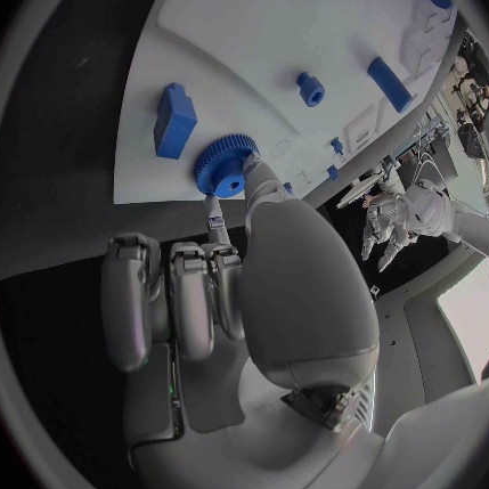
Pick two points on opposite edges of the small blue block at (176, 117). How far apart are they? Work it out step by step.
True span ≈ 3.1 cm
Edges: (169, 158), (182, 86)
Apparent span = √((182 - 169)² + (158 - 86)²) = 73 px
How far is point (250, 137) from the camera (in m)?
0.116
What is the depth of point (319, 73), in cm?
7.3
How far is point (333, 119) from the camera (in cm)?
13.7
